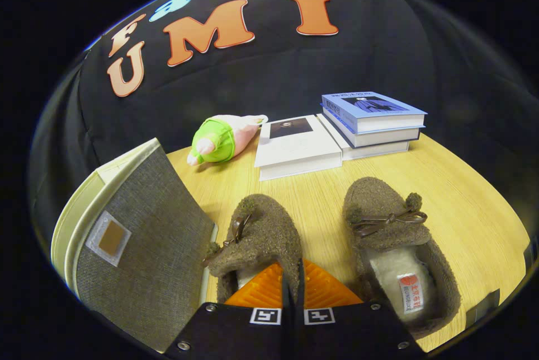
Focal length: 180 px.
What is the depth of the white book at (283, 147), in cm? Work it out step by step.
Real span ≈ 16.3 cm
Endpoints: (256, 153), (333, 139)
Span in the image = √((333 - 256)² + (153 - 139)²) = 78 px
Distance = focal length × real span / span in the image = 180 × 16.3 / 78 = 37.6 cm
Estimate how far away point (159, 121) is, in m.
0.582
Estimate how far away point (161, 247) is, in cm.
12.7
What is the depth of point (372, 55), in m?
0.510
